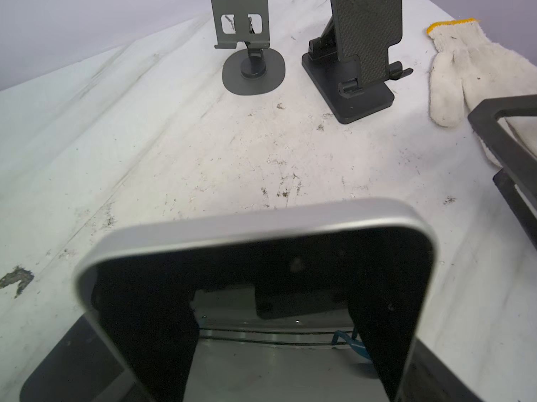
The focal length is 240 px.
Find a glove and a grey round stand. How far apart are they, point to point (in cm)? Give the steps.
Glove: pixel (478, 71), depth ~ 28.4 cm
Grey round stand: pixel (252, 77), depth ~ 30.7 cm
Gap in the image plane ~ 27.0 cm
Depth gap = 30.7 - 28.4 = 2.3 cm
Total distance = sqrt(gap in the image plane**2 + depth gap**2) = sqrt(27.0**2 + 2.3**2) = 27.1 cm
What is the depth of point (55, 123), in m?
0.298
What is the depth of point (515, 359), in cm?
17.5
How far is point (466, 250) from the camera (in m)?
0.208
